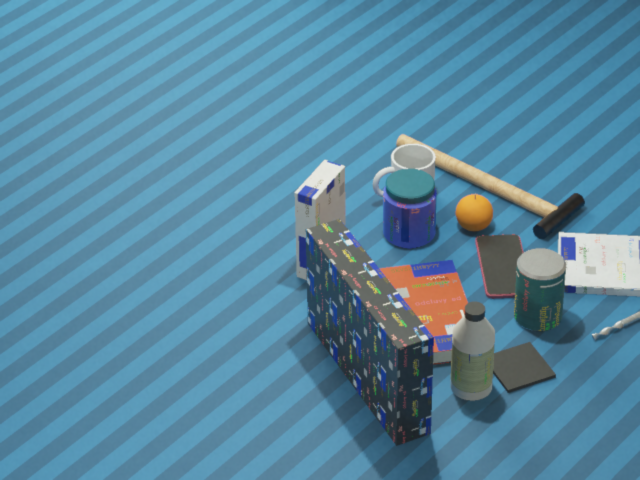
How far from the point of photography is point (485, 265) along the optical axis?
315.7cm

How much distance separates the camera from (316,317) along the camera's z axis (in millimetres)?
3018

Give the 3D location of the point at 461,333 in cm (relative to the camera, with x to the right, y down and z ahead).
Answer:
(20.3, 13.4, 286.7)

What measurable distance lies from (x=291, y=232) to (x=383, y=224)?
0.152m

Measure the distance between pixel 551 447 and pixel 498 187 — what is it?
0.587 meters

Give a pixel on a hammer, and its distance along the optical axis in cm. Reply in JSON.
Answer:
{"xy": [508, 191], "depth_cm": 328.3}

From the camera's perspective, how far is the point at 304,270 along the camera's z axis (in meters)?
3.136

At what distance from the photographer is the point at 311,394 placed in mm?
2942

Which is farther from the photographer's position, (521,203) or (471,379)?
(521,203)

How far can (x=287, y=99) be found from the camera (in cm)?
353.6

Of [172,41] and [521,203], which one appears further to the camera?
[172,41]

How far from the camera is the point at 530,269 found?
298.9 cm

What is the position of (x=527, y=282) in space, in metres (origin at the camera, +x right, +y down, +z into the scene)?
(0.311, 0.064, 2.989)

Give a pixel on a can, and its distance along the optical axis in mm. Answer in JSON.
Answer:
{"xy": [539, 289], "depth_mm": 2987}

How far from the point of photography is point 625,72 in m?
3.589

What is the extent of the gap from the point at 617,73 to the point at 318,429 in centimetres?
105.4

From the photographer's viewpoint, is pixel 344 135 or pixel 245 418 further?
pixel 344 135

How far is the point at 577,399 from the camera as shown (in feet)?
9.603

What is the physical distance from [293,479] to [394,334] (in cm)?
25.4
